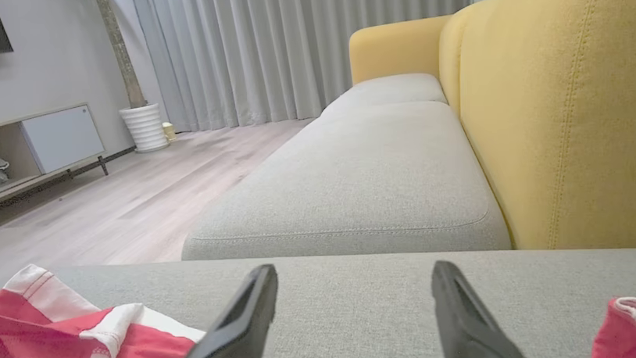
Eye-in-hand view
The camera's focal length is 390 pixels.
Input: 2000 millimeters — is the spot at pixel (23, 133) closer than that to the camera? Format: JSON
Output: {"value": false}
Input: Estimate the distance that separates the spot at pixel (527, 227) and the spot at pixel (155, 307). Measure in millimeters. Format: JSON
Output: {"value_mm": 499}
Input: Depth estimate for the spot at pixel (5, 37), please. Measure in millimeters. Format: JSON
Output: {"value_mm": 2651}
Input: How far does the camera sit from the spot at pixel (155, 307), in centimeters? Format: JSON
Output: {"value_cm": 38.6}
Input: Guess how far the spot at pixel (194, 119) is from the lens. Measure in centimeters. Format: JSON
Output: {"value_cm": 425.5}
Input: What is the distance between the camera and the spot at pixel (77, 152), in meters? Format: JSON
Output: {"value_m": 2.655}
